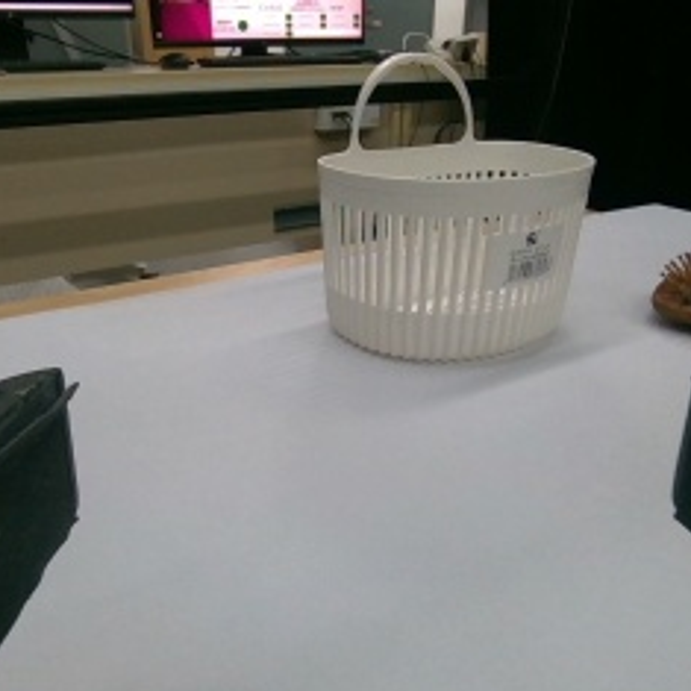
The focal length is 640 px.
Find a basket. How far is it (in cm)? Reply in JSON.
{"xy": [448, 216], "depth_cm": 31.1}
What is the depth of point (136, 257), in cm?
152.5
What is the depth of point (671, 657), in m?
0.181
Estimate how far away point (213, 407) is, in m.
0.316
